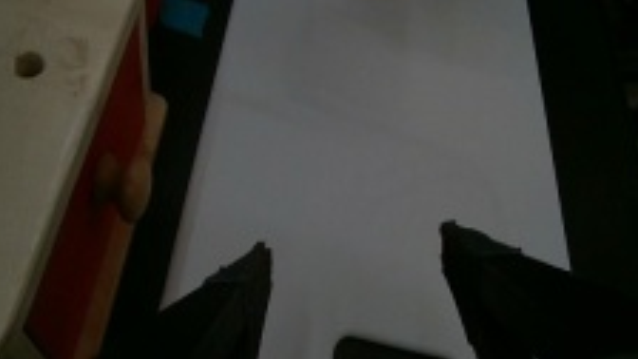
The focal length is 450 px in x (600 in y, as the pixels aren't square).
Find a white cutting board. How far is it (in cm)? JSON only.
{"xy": [340, 132], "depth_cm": 32.6}
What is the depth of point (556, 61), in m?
0.452
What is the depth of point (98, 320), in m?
0.224
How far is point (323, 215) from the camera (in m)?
0.296
